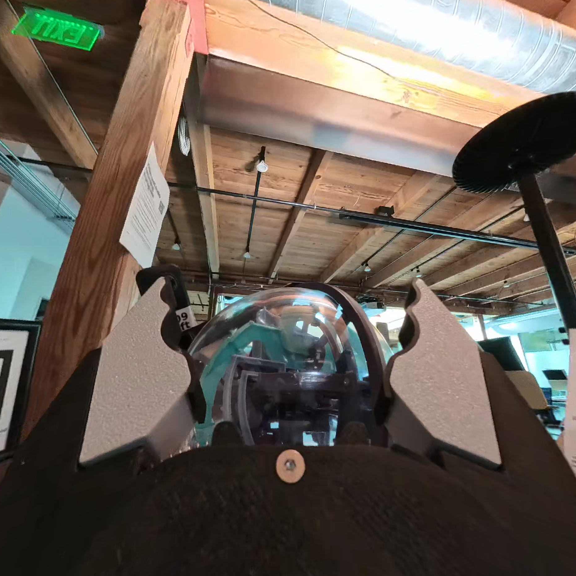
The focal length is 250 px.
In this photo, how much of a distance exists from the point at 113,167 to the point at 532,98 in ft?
8.38

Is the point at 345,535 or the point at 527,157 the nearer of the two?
the point at 345,535

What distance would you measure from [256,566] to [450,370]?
0.07 meters

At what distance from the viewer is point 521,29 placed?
3.965 feet

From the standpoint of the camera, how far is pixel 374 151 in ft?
6.14

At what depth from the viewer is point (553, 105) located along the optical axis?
0.77 m

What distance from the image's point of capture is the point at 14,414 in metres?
0.58

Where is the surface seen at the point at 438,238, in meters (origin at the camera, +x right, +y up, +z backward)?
(2.561, 0.835, -4.220)

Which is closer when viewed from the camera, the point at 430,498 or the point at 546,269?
the point at 430,498

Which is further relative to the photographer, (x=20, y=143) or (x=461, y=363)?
(x=20, y=143)

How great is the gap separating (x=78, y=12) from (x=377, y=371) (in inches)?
88.15

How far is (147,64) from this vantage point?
1116 mm

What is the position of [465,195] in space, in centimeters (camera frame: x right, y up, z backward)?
(240.2, 123.6, -337.1)

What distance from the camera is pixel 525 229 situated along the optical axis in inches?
158.30

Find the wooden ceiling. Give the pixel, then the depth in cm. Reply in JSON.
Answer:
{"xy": [282, 220], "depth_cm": 403.3}

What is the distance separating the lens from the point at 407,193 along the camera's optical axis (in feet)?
10.31

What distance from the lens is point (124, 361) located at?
0.252 ft

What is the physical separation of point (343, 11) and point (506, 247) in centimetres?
482.1
